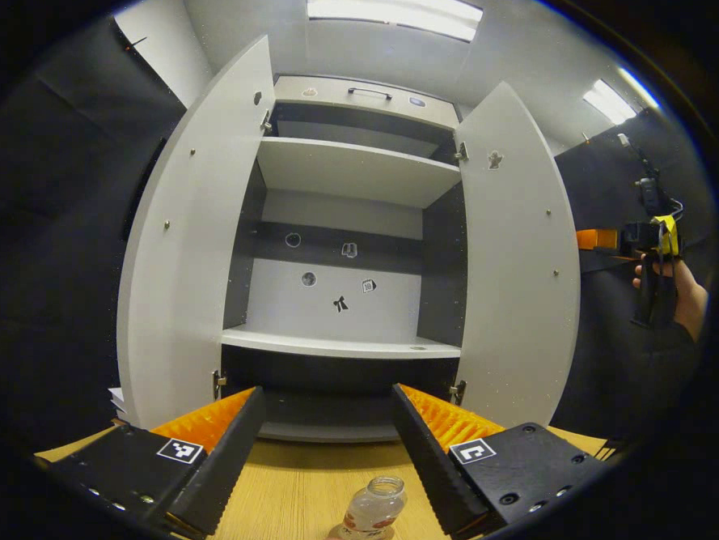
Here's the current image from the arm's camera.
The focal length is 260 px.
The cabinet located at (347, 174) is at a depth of 59.8 cm.
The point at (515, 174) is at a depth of 35.5 cm.
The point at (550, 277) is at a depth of 28.3 cm.
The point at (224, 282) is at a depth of 37.3 cm.
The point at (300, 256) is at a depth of 68.1 cm.
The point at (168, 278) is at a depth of 19.9 cm.
